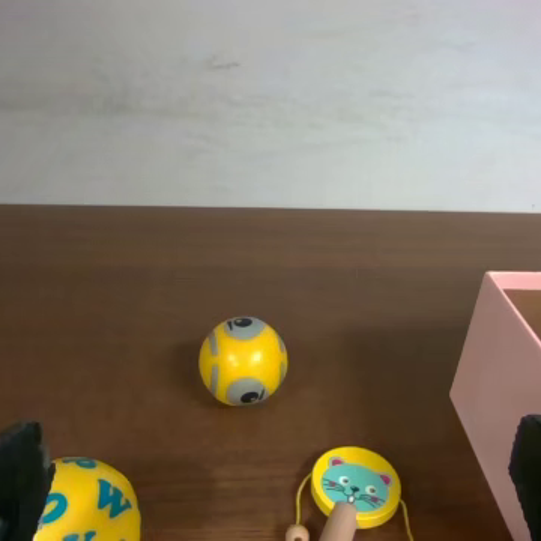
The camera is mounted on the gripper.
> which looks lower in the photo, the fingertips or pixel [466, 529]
Pixel [466, 529].
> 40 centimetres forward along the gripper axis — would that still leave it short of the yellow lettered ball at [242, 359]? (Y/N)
N.
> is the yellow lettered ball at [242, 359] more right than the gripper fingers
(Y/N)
N.
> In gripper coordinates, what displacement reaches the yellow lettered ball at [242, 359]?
Left: 2.6 centimetres; down: 11.1 centimetres; forward: 17.9 centimetres.
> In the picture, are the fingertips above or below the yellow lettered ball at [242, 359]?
Below.
